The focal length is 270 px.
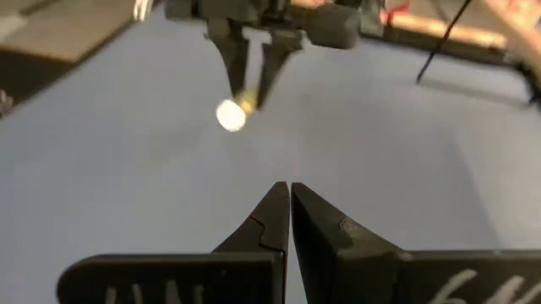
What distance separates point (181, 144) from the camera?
31.0 centimetres

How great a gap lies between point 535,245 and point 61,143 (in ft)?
1.661

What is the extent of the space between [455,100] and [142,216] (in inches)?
19.16

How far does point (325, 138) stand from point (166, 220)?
208 mm

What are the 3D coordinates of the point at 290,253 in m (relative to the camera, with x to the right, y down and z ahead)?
(0.019, 0.092, 0.244)

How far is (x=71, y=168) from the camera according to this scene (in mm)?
270

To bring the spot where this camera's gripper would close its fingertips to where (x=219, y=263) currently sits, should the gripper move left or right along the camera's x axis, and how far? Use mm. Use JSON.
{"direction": "left", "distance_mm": 17}

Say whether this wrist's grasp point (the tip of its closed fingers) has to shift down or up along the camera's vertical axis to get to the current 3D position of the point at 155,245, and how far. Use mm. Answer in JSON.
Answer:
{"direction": "down", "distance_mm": 63}

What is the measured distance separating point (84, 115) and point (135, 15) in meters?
0.274

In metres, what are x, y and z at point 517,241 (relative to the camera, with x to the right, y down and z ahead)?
(0.257, 0.095, 0.281)

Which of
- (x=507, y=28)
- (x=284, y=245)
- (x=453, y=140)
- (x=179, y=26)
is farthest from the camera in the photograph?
(x=179, y=26)

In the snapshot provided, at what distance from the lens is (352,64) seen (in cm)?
48.2

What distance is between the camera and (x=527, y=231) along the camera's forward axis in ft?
0.956

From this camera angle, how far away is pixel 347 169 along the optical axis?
31.8 centimetres

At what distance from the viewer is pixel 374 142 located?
0.356 m

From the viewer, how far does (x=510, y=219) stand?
0.981 ft

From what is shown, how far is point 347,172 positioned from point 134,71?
0.321 metres

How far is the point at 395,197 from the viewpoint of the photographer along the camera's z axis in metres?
0.300

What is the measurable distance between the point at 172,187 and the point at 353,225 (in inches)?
9.21

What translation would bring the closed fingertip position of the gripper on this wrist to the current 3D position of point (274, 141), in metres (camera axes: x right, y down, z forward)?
(-0.004, -0.029, 0.223)

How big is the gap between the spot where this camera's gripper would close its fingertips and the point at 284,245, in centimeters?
4.8

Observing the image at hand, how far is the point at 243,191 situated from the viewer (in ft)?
0.917

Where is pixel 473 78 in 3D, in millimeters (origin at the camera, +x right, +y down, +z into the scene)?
(382, -134, 506)

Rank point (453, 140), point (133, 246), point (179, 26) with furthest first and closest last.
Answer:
point (179, 26) → point (453, 140) → point (133, 246)

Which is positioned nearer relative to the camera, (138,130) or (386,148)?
(138,130)

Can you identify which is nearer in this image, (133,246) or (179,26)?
(133,246)

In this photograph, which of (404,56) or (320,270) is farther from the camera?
(404,56)
